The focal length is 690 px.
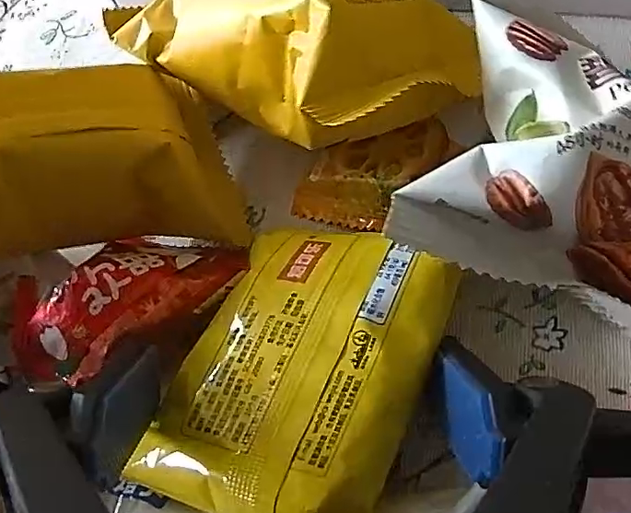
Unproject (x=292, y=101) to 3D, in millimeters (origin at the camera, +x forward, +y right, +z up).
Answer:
(172, -6, 39)

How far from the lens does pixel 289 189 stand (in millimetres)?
207

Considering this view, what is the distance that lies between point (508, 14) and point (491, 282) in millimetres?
68

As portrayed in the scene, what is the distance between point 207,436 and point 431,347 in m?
0.05

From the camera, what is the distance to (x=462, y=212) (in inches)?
5.31

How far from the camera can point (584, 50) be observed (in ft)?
0.48

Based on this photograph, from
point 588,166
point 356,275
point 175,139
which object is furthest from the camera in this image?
point 175,139

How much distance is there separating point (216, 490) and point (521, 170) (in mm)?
87

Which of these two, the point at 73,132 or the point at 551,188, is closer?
the point at 551,188

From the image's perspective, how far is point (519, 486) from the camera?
0.07 meters

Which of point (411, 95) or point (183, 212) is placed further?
point (183, 212)

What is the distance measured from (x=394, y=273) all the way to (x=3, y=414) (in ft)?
0.29

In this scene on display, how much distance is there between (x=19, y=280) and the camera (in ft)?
0.63

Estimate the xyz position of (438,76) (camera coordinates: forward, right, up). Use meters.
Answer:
(0.166, 0.031, 0.045)

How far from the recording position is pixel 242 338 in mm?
154

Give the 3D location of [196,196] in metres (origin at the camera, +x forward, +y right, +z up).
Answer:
(0.185, -0.032, 0.016)

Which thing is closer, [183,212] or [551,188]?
[551,188]

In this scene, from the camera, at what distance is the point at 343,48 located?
6.06 inches

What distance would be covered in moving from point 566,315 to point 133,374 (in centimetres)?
10.7

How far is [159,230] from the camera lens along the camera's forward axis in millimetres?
190

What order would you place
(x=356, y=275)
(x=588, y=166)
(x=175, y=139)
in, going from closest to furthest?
(x=588, y=166) → (x=356, y=275) → (x=175, y=139)

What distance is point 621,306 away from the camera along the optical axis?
0.14 m
